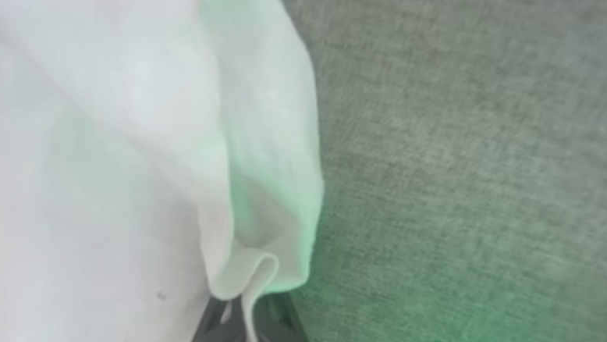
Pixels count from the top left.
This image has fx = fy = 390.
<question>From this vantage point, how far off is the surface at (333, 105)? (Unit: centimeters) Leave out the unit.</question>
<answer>8.8</answer>
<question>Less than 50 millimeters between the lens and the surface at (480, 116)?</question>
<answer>no</answer>
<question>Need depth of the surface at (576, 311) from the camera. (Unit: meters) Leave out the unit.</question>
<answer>0.087</answer>
